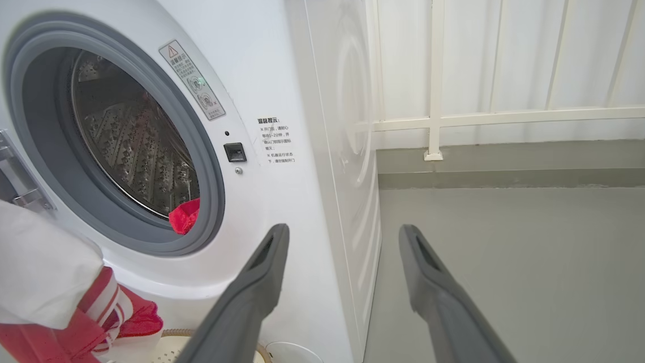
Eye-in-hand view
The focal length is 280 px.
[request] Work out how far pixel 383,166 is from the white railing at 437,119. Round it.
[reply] roughly 29 cm
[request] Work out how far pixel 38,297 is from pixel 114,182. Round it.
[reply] roughly 39 cm
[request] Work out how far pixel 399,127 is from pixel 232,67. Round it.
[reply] roughly 107 cm
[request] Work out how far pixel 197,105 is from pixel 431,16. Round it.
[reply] roughly 102 cm
